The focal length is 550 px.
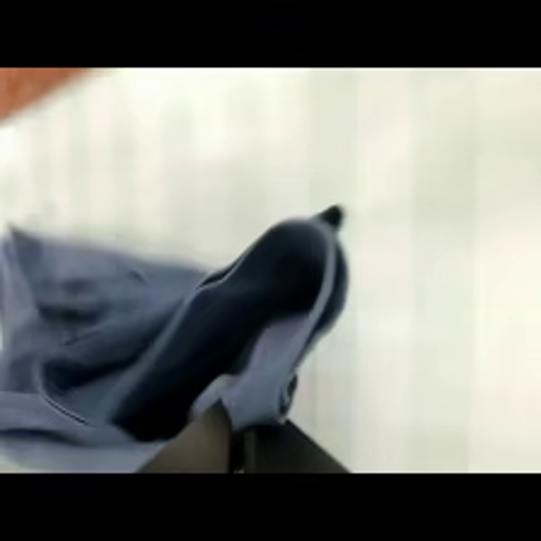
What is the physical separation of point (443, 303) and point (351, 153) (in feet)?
0.363

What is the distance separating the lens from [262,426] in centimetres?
16.0

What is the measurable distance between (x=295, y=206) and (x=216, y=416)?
9.90 inches

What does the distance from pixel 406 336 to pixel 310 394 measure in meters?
0.088

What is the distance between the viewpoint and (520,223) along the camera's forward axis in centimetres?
29.5

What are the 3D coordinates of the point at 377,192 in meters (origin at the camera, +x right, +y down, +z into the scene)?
(0.090, -0.068, 0.347)

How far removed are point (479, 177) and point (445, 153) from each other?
0.024m

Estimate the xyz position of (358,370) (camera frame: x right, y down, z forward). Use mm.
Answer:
(84, 48, 377)

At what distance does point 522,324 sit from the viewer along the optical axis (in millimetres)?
305

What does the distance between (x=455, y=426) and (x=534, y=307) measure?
0.285ft

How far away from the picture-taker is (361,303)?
0.369m

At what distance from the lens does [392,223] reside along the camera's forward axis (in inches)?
13.54

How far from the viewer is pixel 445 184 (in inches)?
12.51

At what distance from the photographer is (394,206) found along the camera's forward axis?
1.118 feet

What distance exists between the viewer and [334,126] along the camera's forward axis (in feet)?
1.190

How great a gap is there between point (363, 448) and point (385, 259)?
0.130 metres

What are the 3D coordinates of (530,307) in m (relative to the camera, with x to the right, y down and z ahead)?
(0.160, 0.004, 0.301)

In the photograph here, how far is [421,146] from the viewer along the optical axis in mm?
325
